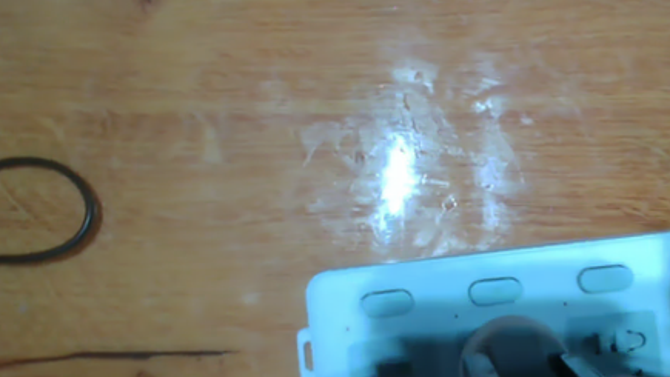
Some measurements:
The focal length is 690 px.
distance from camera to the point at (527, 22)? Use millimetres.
It's 301 mm away.
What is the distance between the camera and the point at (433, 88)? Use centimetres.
That's 30.2 cm.
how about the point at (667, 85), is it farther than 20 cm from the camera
yes
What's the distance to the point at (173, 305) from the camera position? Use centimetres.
About 30.6 cm from the camera.
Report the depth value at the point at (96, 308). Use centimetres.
30.9 cm.
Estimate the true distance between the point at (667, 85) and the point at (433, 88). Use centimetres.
Roughly 10.2 cm.
